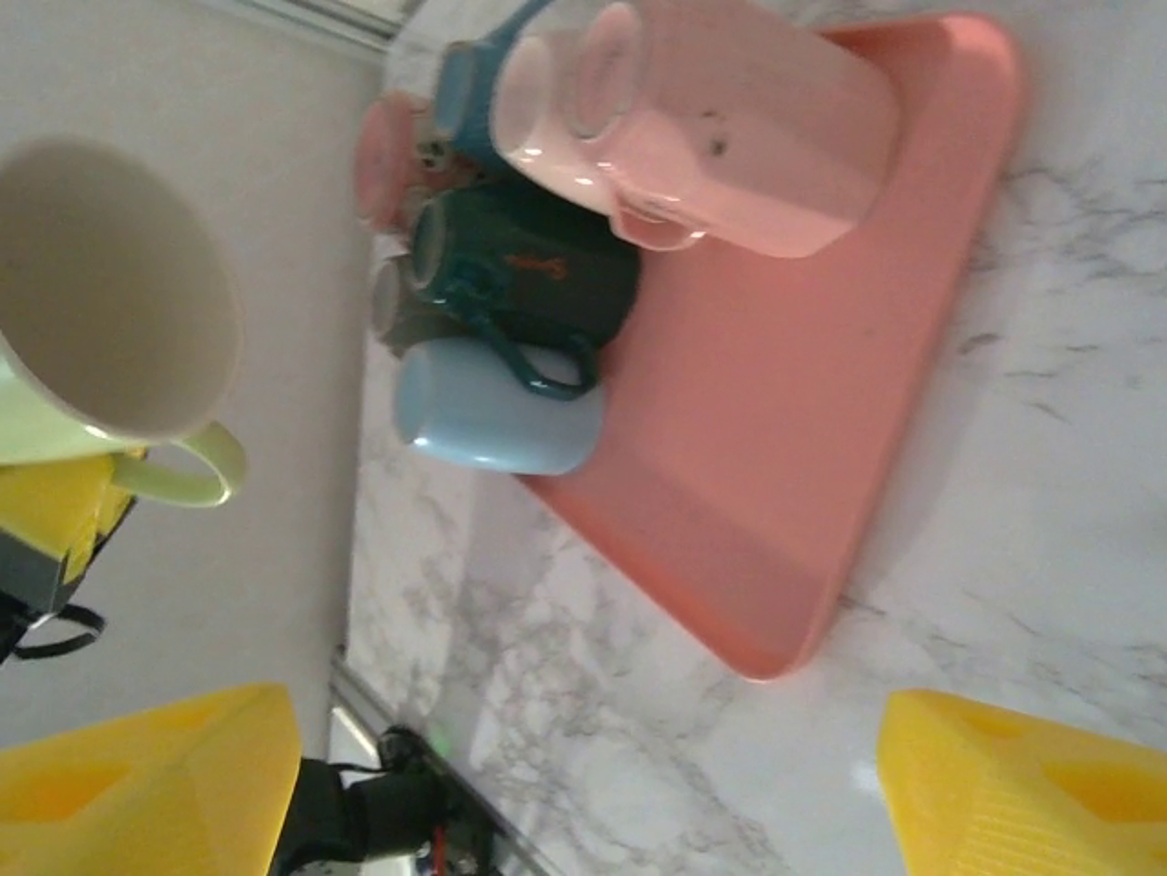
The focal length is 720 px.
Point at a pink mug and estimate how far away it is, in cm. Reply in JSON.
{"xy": [732, 126], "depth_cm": 23.8}
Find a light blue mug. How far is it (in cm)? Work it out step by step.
Position in the image: (464, 411)
Edges: (397, 378), (595, 444)
Size in the image = √((595 - 397)² + (444 - 378)²) = 209 px
Physical size ≈ 12.0 cm
Depth = focal length × physical size / size in the image = 720 × 12.0 / 209 = 41.3 cm
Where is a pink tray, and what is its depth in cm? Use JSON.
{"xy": [763, 375], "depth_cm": 32.6}
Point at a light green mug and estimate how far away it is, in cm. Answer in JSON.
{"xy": [119, 305], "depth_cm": 22.7}
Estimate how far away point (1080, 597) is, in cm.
21.9
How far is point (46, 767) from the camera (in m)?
0.07
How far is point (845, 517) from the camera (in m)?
0.29
